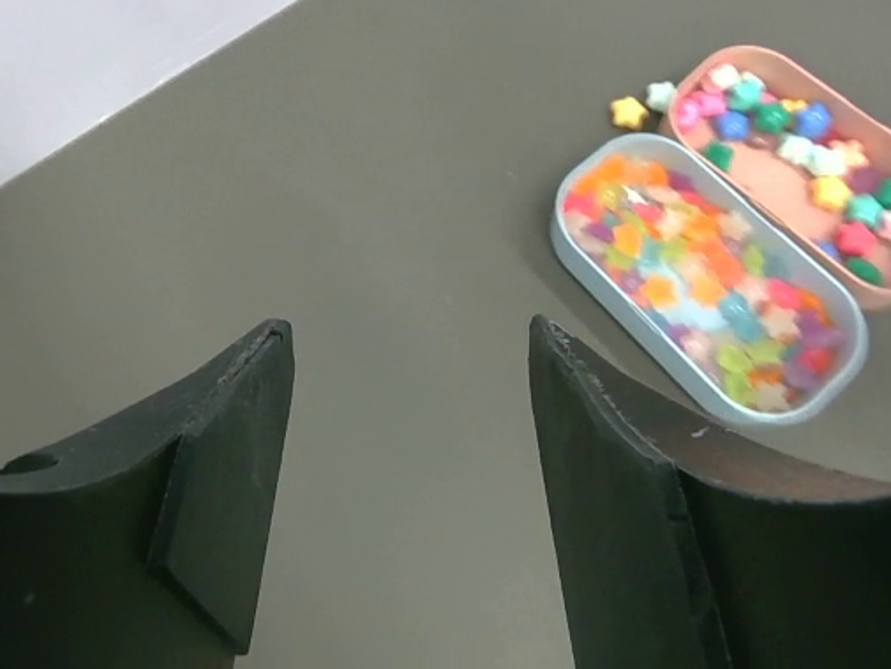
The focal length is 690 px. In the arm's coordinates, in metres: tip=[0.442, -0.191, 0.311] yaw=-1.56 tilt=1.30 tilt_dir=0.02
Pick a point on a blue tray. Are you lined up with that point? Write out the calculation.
Blue tray: pixel (561, 232)
Where the gripper would land if lowered vertically: (448, 481)
Offset right in the picture: about 0.076 m
Offset up in the picture: about 0.144 m
Picture right, in the arm's axes = (cos(yaw), sin(yaw)) = (cos(-1.56), sin(-1.56)) = (0.011, -1.000)
Picture up, in the arm's axes = (-sin(yaw), cos(yaw)) = (1.000, 0.011)
Move = offset right * picture right + offset up * picture up = 0.076 * (0.011, -1.000) + 0.144 * (1.000, 0.011) = (0.145, -0.074) m
Goal = tip + move = (0.442, -0.191) + (0.145, -0.074) = (0.587, -0.265) m
Distance to move = sqrt(0.145^2 + (-0.074)^2) = 0.163 m
Lined up (within 0.02 m)? 0.163 >= 0.02, so no
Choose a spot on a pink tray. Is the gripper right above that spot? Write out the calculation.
Pink tray: pixel (863, 119)
Where the gripper would land if lowered vertically: (448, 481)
Offset right in the picture: about 0.276 m
Offset up in the picture: about 0.216 m
Picture right, in the arm's axes = (cos(yaw), sin(yaw)) = (cos(-1.56), sin(-1.56)) = (0.011, -1.000)
Picture up, in the arm's axes = (-sin(yaw), cos(yaw)) = (1.000, 0.011)
Move = offset right * picture right + offset up * picture up = 0.276 * (0.011, -1.000) + 0.216 * (1.000, 0.011) = (0.219, -0.274) m
Goal = tip + move = (0.442, -0.191) + (0.219, -0.274) = (0.661, -0.465) m
Distance to move = sqrt(0.219^2 + (-0.274)^2) = 0.351 m
Lined up (within 0.02 m)? 0.351 >= 0.02, so no
